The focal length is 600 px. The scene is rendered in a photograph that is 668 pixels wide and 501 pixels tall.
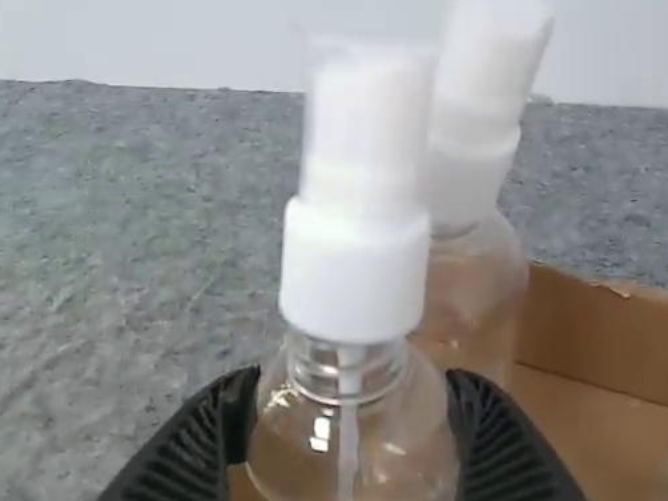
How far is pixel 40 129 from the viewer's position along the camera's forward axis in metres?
0.385

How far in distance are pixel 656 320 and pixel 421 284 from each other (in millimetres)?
126

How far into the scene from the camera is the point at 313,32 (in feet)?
1.188

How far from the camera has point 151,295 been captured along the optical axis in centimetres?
27.1

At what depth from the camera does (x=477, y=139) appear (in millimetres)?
105

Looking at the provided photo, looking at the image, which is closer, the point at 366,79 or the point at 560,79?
the point at 366,79

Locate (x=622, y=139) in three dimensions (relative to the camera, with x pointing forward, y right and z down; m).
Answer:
(0.322, 0.158, -0.061)

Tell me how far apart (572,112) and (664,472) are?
22.3cm

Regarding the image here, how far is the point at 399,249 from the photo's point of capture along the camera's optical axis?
0.086 metres

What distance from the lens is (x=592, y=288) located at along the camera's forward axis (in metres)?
0.186

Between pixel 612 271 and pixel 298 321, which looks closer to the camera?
pixel 298 321

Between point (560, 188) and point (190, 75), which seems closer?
point (560, 188)

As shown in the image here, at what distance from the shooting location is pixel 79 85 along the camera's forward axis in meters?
0.423

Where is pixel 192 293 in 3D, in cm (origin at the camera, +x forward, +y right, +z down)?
(26.9, -6.2, 1.9)

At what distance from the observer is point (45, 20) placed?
15.84 inches

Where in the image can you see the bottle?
(338, 472)

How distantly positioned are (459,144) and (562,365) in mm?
134

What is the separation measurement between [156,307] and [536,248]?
171 millimetres
